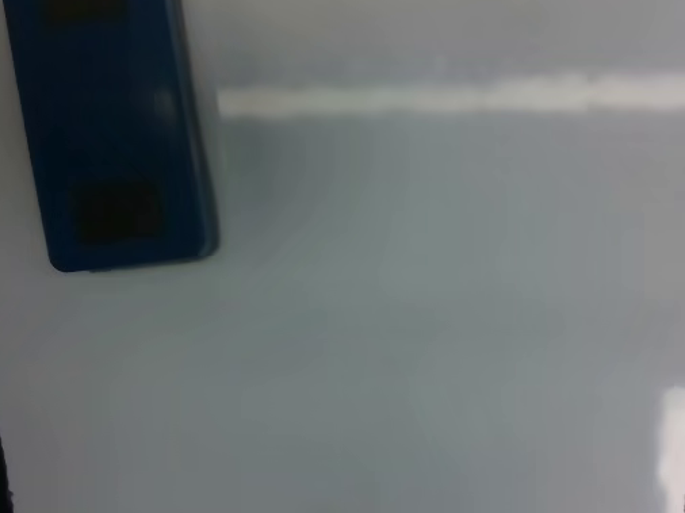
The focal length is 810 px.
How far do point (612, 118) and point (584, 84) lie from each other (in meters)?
0.015

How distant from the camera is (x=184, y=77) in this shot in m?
0.270

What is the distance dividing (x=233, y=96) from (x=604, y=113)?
0.125m

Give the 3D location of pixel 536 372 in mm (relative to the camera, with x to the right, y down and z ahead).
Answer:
(67, 40, 284)

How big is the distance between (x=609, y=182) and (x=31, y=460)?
0.232 meters

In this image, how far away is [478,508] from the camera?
28.8cm

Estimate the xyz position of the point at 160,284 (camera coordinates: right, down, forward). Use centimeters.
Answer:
(-6.6, 1.0, 29.6)

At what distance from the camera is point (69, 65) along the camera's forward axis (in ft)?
0.875

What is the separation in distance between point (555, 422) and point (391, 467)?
0.195ft

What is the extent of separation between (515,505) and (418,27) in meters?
0.168

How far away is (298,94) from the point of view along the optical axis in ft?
0.935

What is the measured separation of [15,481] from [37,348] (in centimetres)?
5.2

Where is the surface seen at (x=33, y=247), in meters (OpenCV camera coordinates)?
(-0.115, -0.003, 0.303)

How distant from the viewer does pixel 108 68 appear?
0.266 metres

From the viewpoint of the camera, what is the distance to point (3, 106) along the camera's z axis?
0.991 ft

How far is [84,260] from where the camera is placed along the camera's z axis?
0.898 ft

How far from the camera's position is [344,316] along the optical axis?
290 mm

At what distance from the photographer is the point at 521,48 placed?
0.276 meters
